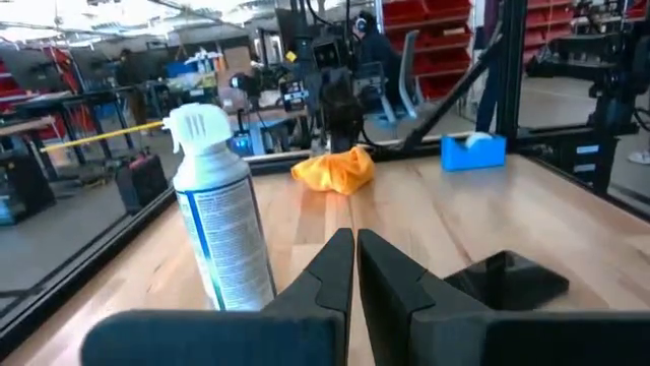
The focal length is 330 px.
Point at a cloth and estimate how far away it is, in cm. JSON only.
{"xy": [335, 172], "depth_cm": 61.9}
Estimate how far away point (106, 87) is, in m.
4.314
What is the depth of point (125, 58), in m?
4.416
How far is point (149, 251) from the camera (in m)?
0.506
